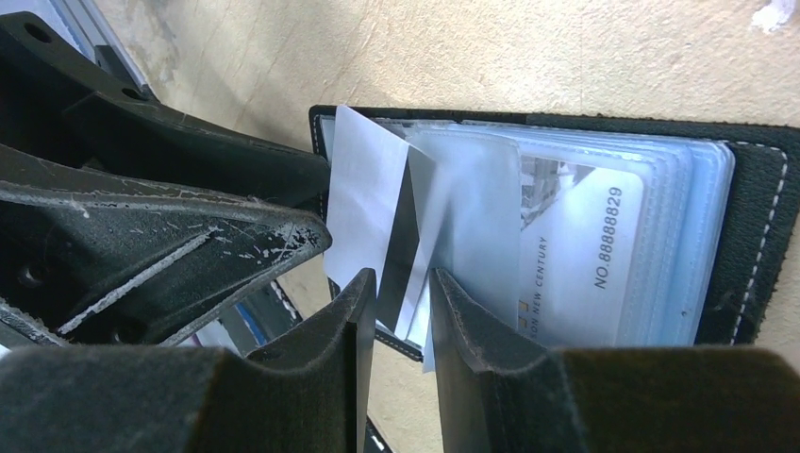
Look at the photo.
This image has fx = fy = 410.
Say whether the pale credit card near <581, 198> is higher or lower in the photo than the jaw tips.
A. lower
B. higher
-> B
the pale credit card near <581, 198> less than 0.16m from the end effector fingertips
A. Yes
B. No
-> A
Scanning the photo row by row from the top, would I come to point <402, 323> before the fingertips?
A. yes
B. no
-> B
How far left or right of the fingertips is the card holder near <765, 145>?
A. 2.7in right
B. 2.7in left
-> A
